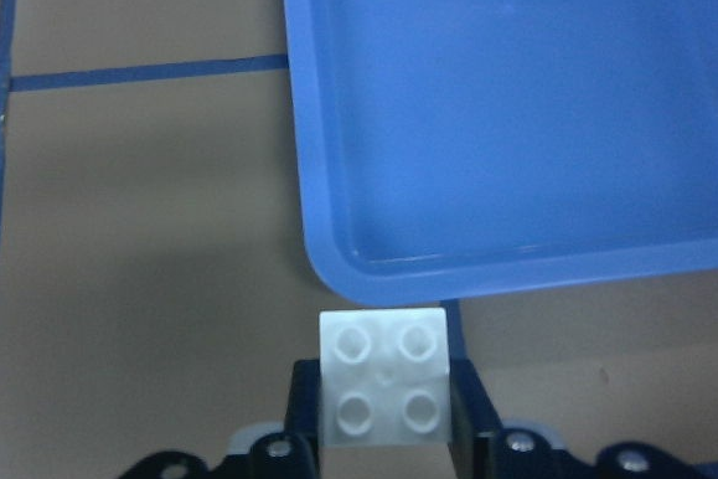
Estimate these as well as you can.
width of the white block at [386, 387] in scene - 0.030 m
